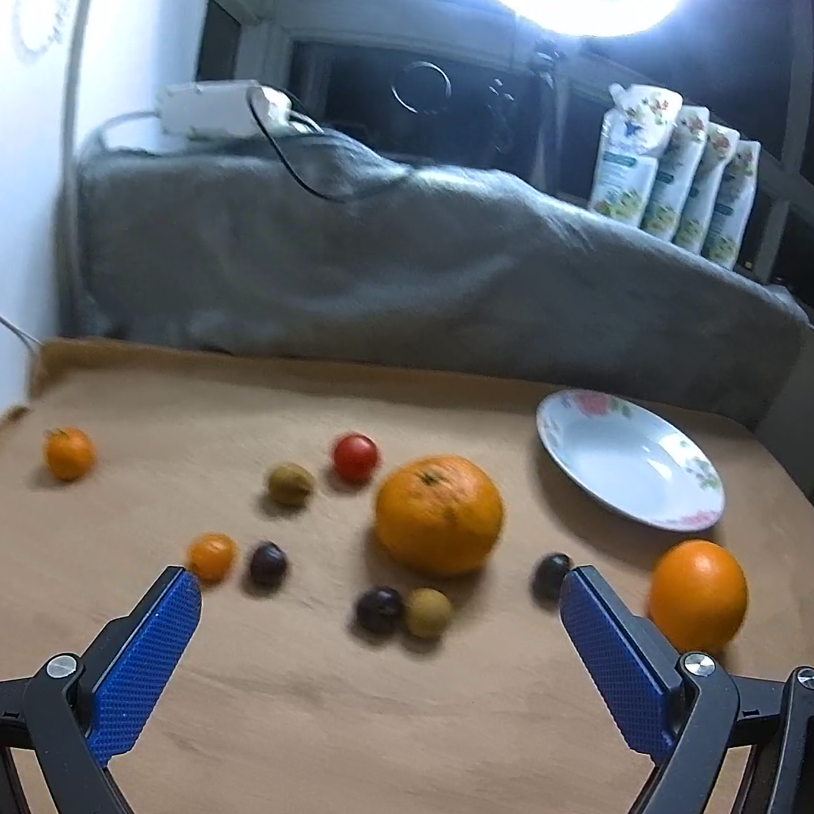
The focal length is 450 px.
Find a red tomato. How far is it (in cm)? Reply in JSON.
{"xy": [354, 456], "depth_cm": 29.3}
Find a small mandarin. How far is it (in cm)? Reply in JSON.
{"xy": [67, 454], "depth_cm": 24.9}
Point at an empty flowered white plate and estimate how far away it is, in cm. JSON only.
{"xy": [683, 520], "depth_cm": 28.4}
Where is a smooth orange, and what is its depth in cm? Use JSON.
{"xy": [697, 595], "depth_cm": 19.0}
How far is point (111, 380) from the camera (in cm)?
34.6
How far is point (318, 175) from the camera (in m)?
0.304
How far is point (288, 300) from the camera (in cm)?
34.9
